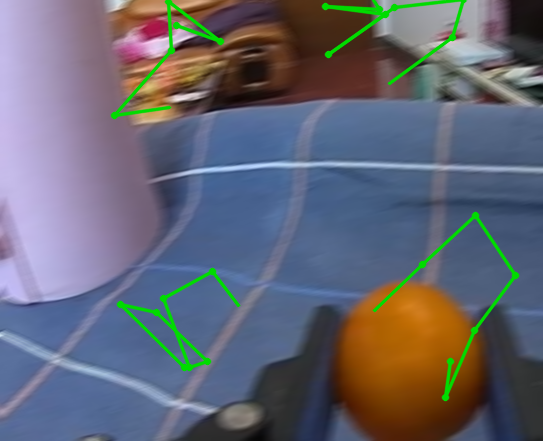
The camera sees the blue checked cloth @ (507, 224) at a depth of 257 millimeters.
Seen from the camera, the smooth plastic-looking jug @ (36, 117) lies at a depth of 260 millimeters.
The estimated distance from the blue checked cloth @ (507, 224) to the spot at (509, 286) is 39 millimeters.
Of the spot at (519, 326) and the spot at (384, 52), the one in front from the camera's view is the spot at (519, 326).
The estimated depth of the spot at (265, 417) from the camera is 81 millimeters.
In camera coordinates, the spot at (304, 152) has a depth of 327 millimeters.
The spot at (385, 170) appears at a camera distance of 298 millimeters.
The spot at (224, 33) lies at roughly 3260 millimeters from the camera.
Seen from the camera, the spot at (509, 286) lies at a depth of 237 millimeters.
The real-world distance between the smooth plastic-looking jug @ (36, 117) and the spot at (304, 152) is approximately 171 millimeters.
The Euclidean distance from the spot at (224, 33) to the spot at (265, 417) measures 3443 millimeters.
